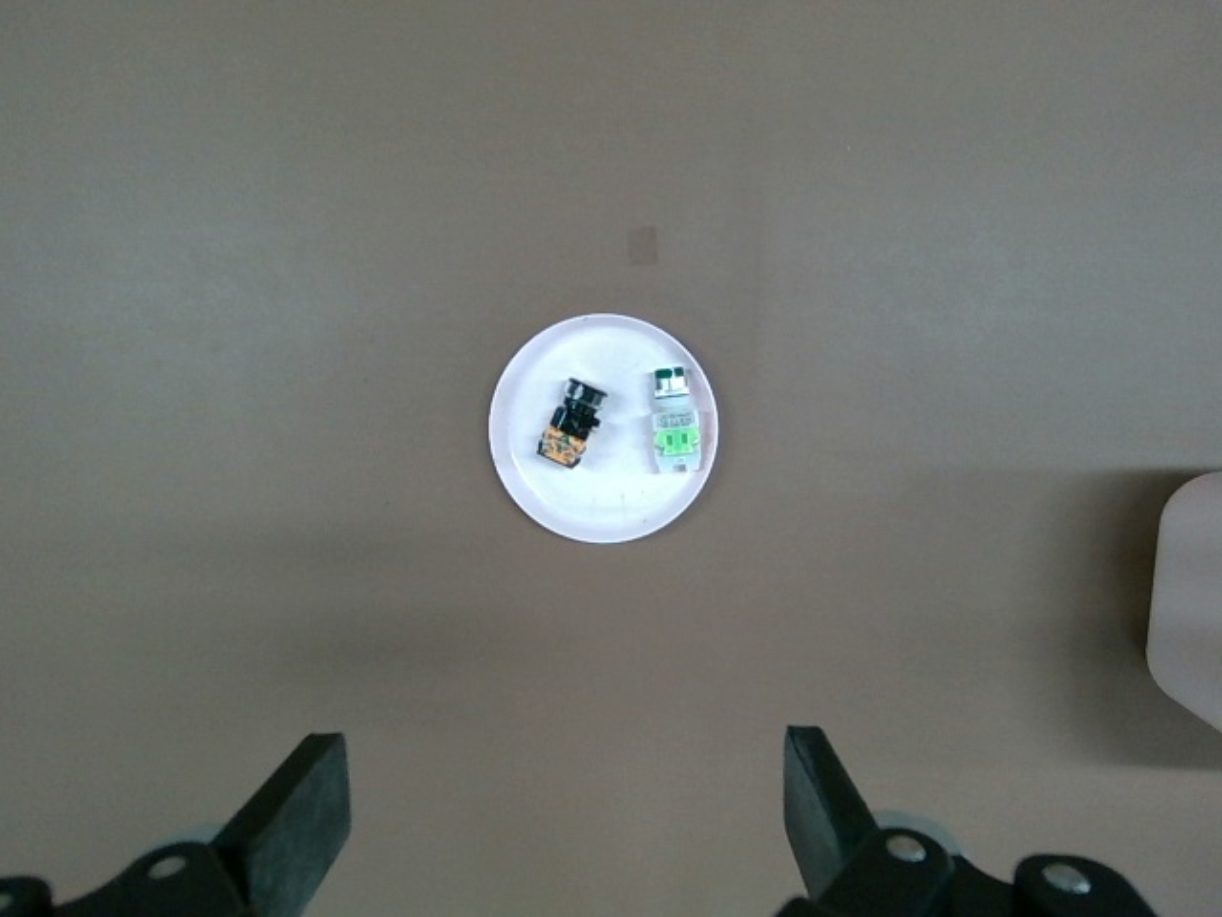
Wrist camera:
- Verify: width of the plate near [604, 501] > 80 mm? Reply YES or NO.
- YES
